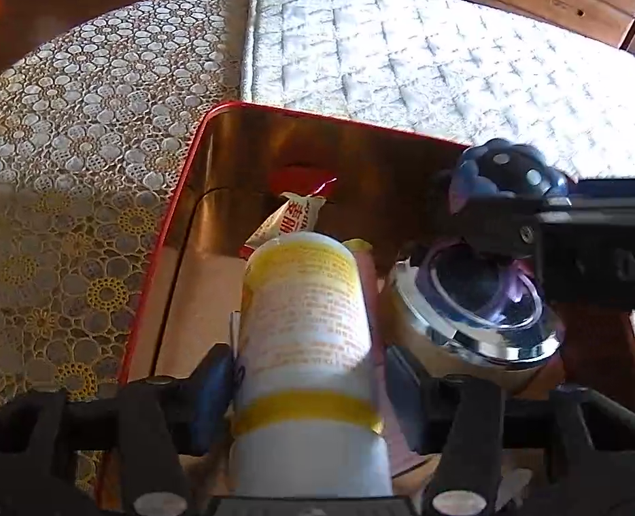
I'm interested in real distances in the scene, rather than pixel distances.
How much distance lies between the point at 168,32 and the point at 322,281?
11.57 inches

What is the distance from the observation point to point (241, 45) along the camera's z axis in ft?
1.19

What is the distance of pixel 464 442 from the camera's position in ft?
0.25

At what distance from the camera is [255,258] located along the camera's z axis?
0.18m

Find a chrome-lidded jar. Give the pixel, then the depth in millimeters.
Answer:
(479, 317), 177 millimeters

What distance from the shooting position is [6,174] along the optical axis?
9.57 inches

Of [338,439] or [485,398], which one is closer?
[485,398]

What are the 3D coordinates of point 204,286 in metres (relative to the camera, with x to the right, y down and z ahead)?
(-0.049, 0.013, 0.217)

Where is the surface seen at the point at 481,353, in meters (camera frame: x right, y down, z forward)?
(0.056, 0.033, 0.166)

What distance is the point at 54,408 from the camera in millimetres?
82

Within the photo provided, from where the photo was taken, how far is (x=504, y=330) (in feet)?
0.57

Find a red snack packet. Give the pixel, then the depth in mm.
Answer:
[292, 205], 220 mm

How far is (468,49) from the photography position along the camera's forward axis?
424 millimetres

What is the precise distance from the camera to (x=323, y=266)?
165mm

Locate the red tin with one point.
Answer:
(180, 215)

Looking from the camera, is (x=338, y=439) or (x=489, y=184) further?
(x=489, y=184)

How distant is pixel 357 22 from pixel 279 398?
1.181 ft

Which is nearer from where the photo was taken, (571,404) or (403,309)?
(571,404)

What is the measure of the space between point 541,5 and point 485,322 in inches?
64.18

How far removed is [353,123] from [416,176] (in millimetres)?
42
